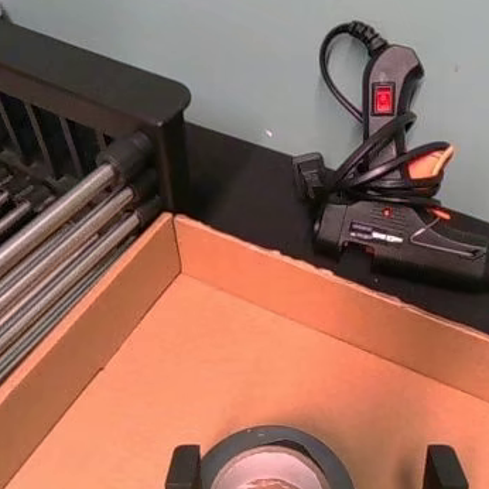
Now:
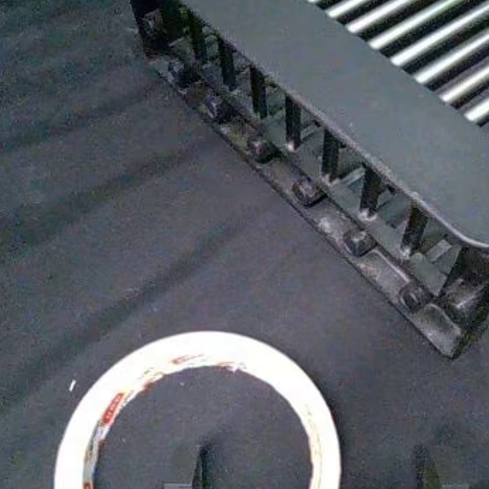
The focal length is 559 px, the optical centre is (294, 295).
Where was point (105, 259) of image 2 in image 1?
out of view
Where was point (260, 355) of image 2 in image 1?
out of view
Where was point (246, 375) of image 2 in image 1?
out of view
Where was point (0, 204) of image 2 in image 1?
out of view
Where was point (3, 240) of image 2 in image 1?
out of view
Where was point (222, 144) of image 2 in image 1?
out of view
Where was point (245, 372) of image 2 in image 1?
out of view
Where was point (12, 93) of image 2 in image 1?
out of view
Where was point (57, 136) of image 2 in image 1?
out of view
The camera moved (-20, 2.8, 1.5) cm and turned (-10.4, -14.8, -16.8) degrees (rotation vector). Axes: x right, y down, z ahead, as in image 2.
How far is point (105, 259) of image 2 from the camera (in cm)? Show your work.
Same point in image 1: out of view, so can't triangulate
Depth ≈ 23.4 cm
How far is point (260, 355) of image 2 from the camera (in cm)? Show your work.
Same point in image 1: out of view, so can't triangulate
Depth ≈ 20.0 cm
